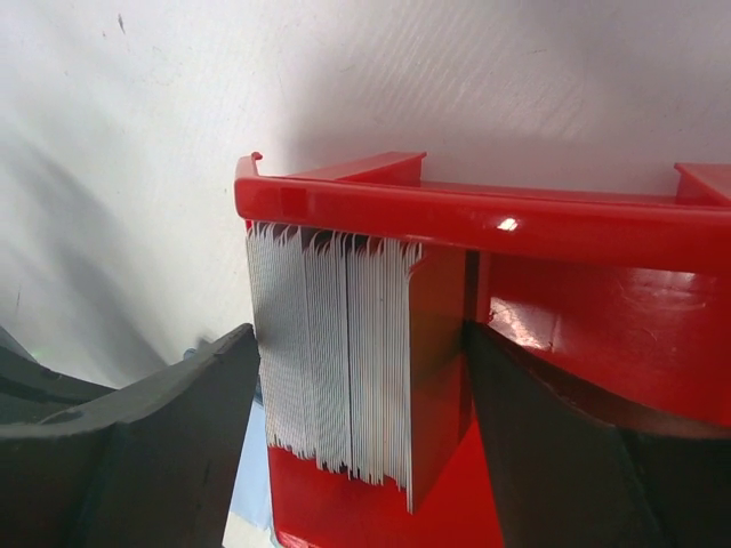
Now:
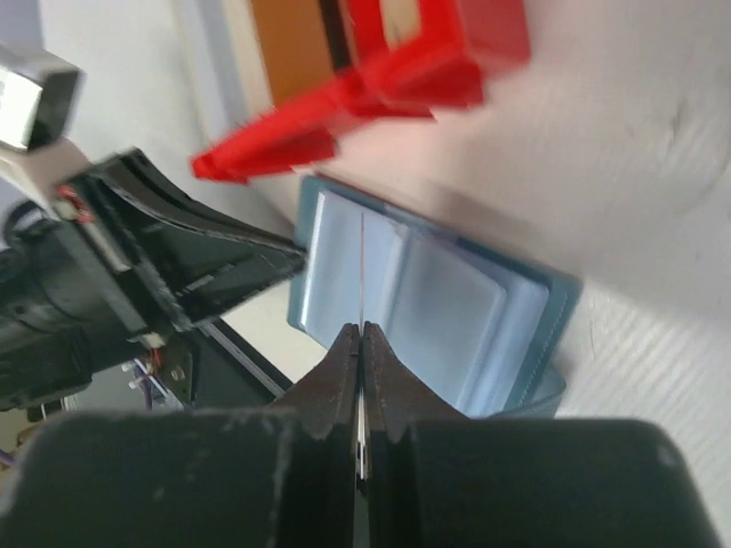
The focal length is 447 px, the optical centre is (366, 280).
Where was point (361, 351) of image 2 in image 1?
on the gripper
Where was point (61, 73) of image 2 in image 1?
moved
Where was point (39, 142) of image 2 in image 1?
moved
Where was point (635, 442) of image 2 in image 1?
on the gripper
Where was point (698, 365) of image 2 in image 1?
out of view
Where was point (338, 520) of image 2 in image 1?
on the gripper
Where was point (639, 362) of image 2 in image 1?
out of view
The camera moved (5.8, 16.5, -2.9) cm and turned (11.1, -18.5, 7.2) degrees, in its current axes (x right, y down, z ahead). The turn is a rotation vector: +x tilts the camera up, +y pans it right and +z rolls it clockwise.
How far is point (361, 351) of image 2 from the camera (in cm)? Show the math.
Match in image 1: it moves with the camera, so can't triangulate
Estimated depth ≈ 11.7 cm
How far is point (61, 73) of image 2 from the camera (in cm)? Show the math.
Match in image 1: it moved, so can't triangulate
Estimated depth ≈ 21.0 cm
